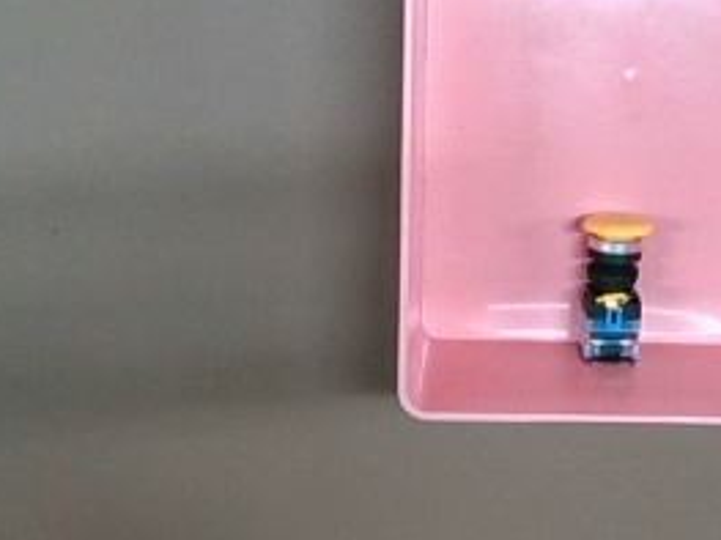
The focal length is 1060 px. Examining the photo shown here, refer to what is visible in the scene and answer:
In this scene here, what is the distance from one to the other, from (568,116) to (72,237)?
28.6 centimetres

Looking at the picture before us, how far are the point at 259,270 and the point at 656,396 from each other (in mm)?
232

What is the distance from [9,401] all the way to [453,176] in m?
0.296

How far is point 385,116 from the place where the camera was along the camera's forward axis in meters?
0.585

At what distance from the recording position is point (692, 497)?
631mm

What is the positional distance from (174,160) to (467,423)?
227mm

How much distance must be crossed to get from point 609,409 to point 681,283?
0.106 metres

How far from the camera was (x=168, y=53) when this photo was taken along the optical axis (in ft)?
1.915

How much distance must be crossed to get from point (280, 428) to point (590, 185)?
0.758 ft

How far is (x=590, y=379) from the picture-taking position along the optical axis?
565 mm

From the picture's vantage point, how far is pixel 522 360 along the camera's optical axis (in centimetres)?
58.7

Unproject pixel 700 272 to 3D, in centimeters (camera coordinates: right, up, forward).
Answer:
(19.4, -0.2, 59.5)

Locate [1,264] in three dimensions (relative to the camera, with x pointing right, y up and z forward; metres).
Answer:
(-0.204, 0.002, 0.620)

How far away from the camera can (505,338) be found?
613 mm

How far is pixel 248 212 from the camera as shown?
0.603 metres

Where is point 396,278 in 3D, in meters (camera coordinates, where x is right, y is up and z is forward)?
(0.021, -0.005, 0.608)

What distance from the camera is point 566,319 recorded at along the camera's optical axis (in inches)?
23.97

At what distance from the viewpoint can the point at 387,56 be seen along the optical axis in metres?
0.576
